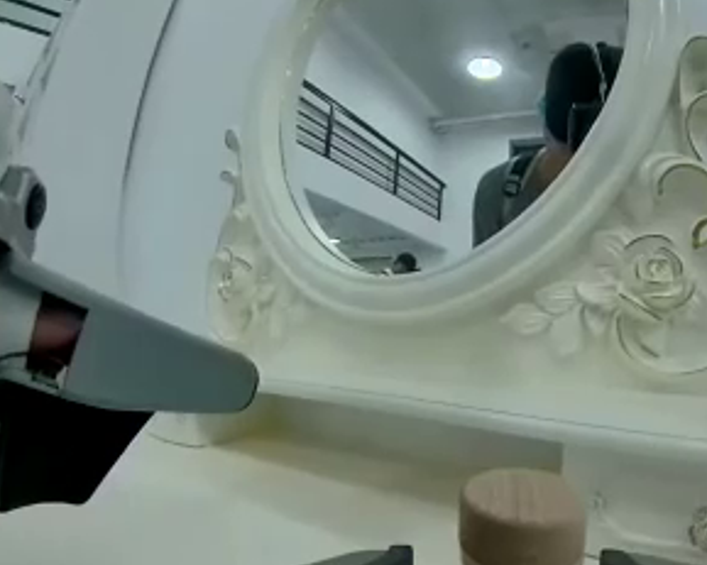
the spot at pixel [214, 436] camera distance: 420 mm
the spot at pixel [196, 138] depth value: 717 mm
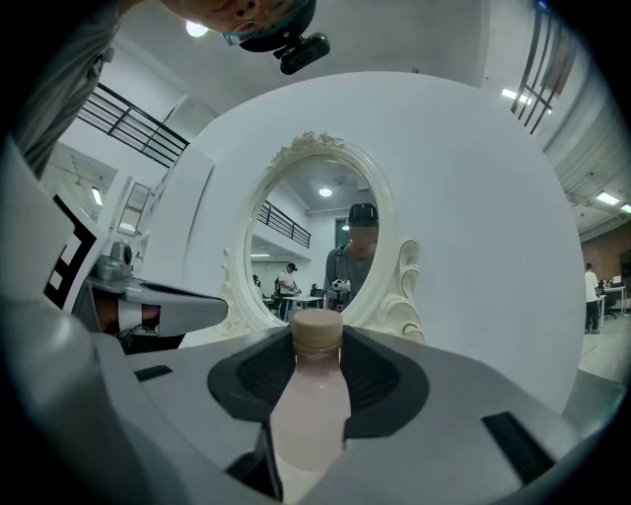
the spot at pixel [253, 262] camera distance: 494 mm
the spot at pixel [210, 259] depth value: 599 mm
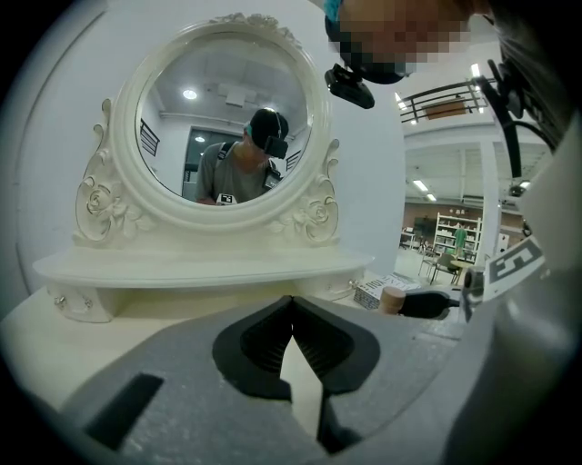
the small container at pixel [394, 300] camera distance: 140 mm
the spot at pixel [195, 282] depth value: 148 mm
